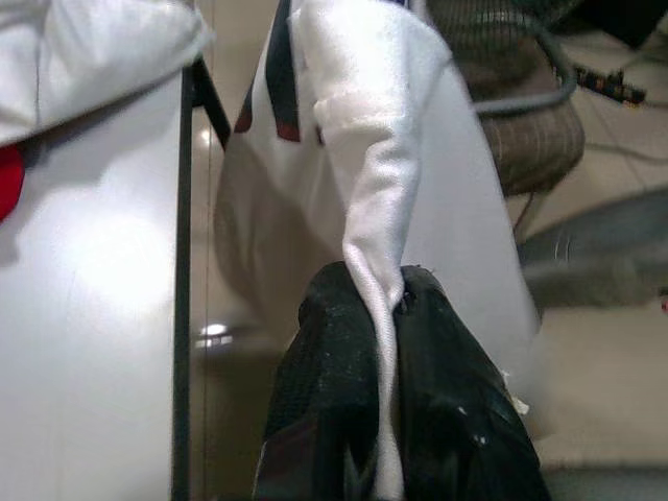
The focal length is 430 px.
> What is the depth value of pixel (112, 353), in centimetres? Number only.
19.4
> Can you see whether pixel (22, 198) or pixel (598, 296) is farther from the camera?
pixel (598, 296)
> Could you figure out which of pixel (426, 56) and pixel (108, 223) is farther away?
pixel (108, 223)
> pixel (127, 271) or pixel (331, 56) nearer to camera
pixel (331, 56)
